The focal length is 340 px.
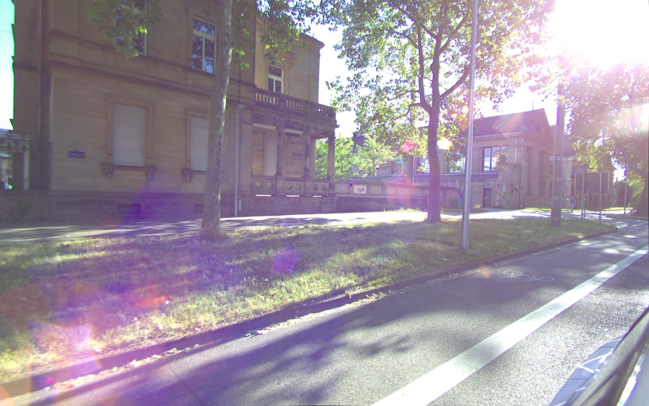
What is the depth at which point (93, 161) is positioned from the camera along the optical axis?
11.1m

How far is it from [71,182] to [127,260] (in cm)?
696

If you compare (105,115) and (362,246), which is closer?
(362,246)

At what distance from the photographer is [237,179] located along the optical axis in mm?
14322

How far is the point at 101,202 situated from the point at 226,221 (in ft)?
13.5

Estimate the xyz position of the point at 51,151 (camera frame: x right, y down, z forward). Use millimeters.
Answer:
(-8355, -1423, 10453)

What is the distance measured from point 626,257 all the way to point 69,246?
12923 millimetres

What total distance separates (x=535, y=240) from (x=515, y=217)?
8750mm

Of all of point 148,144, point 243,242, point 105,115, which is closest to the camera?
point 243,242

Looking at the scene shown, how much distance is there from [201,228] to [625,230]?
19.5 meters

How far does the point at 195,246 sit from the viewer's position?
276 inches

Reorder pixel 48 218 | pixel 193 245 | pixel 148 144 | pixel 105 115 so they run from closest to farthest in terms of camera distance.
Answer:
pixel 193 245 < pixel 48 218 < pixel 105 115 < pixel 148 144

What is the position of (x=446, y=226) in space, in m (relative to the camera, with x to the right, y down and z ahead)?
(4.79, 1.01, 12.76)

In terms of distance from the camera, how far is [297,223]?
12.1 m

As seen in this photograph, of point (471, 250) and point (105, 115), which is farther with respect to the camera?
point (105, 115)

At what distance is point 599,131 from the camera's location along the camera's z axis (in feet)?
128

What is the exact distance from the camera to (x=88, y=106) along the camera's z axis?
10938 mm

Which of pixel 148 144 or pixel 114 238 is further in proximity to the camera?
pixel 148 144

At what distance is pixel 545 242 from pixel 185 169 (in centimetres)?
1262

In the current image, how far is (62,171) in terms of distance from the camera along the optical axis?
10.5 metres

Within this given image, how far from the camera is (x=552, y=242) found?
10603 millimetres

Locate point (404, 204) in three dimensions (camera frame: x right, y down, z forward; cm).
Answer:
(567, 35, 2261)

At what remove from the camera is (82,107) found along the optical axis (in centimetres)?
1083
